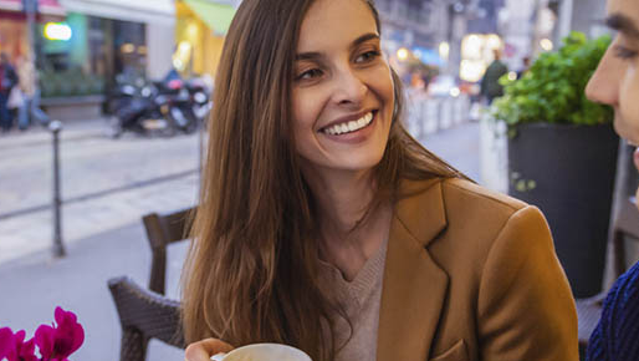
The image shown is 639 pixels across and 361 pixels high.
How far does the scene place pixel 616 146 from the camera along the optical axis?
407 cm

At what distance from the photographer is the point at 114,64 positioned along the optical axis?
2045 cm

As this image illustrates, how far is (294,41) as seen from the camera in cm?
164

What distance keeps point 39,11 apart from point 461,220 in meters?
16.2

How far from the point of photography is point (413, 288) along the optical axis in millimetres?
1610

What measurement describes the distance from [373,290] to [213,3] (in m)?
24.3

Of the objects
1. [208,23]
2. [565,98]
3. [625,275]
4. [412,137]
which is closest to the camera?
[625,275]

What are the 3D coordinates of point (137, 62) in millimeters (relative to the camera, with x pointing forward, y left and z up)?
(21299, 5344, 3437)

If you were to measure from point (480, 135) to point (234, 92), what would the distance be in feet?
47.0

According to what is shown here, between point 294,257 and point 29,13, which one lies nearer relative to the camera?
point 294,257

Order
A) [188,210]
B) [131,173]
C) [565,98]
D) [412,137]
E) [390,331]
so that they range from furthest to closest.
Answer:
[131,173]
[565,98]
[188,210]
[412,137]
[390,331]

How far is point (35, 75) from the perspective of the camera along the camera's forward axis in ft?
53.4

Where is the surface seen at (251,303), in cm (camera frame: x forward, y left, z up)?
(165, 16, -28)

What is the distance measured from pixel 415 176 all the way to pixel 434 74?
46604 millimetres

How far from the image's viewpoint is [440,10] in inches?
2716

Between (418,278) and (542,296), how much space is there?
0.26m

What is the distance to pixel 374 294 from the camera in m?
1.67

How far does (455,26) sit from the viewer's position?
76761 mm

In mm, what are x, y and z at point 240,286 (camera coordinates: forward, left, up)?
(1662, 182, -245)

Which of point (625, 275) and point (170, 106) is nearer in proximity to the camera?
point (625, 275)

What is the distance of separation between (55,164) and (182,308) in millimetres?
4078

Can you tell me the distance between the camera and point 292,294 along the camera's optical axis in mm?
1671

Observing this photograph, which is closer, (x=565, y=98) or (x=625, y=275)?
(x=625, y=275)
